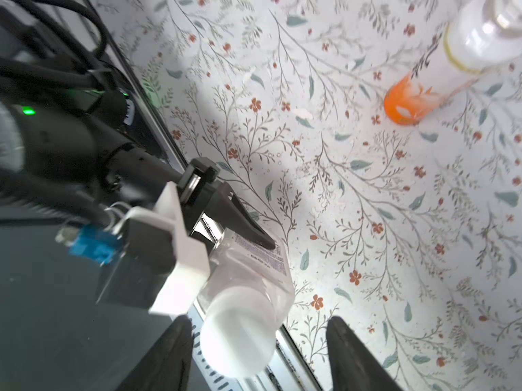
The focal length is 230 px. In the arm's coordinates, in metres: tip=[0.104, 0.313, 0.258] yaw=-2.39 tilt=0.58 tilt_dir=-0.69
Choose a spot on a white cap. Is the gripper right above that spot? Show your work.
White cap: pixel (237, 333)
Spot straight below the gripper: (264, 311)
Offset right in the picture ≈ -0.013 m
Offset up in the picture ≈ -0.010 m
Picture right, in the arm's axes = (cos(yaw), sin(yaw)) = (cos(-2.39), sin(-2.39)) = (-0.731, -0.683)
Picture up, in the arm's axes = (-sin(yaw), cos(yaw)) = (0.683, -0.731)
Move = offset right * picture right + offset up * picture up = -0.013 * (-0.731, -0.683) + (-0.010) * (0.683, -0.731) = (0.003, 0.016) m
New position = tip + move = (0.104, 0.313) + (0.003, 0.016) = (0.107, 0.329) m
Length of the move = sqrt(0.003^2 + 0.016^2) = 0.016 m
Lined up (within 0.02 m)? 0.016 < 0.02, so yes
